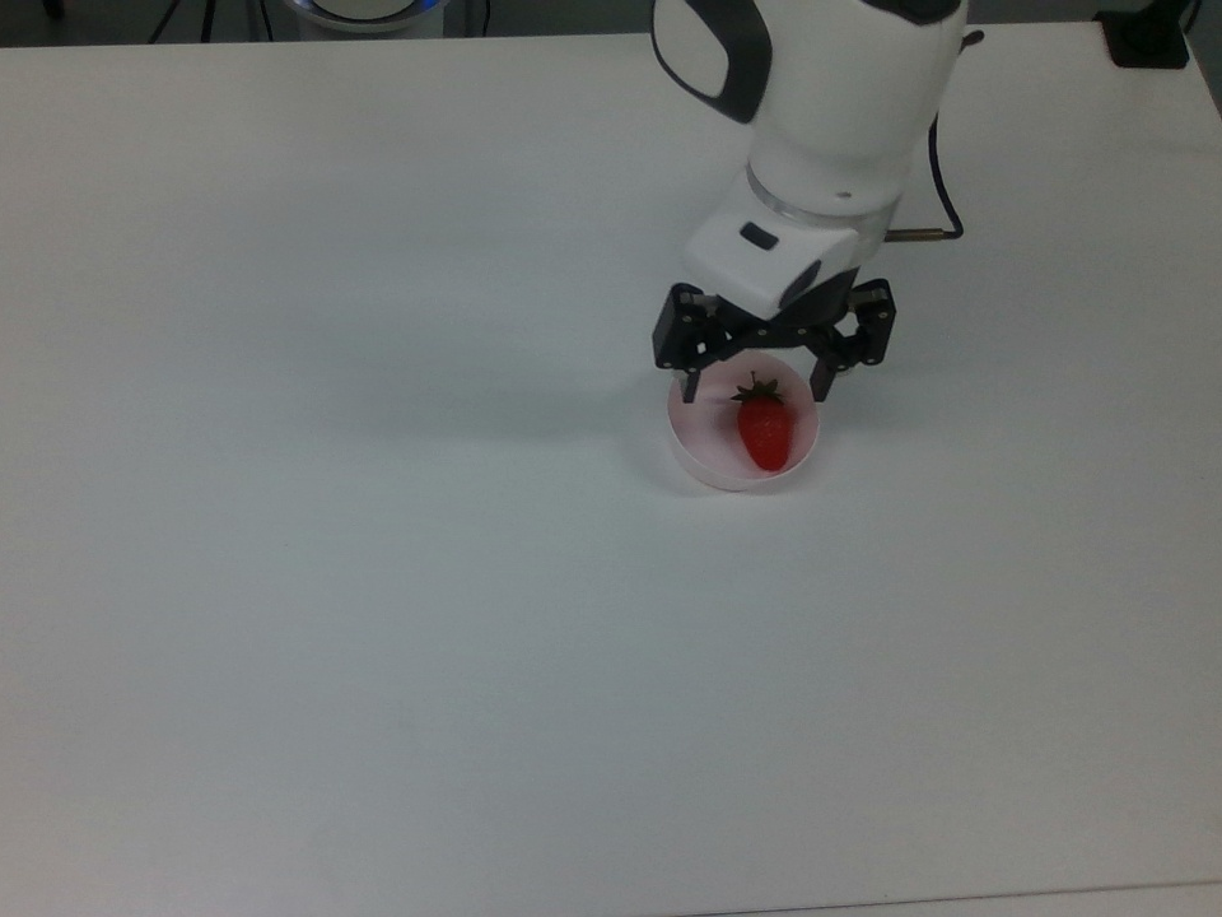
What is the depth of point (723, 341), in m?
0.752
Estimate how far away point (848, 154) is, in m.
0.576
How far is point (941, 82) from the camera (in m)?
0.551
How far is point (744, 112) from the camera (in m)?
0.611
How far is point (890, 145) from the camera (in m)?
0.571
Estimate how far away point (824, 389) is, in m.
0.799
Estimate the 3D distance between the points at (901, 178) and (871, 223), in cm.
2.7
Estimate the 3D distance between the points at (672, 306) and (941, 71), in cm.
23.7
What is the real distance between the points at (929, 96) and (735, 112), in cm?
10.1
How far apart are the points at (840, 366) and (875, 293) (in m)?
0.060
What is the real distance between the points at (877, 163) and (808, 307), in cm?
12.0
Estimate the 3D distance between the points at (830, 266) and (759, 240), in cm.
4.4
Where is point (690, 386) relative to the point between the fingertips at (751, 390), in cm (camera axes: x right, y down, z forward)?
-4.9, -0.1, -2.3
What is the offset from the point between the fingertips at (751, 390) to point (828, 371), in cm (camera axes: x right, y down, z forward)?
4.3, -1.1, -3.6
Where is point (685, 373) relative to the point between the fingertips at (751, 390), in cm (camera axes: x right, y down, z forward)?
-5.4, -1.0, -2.9
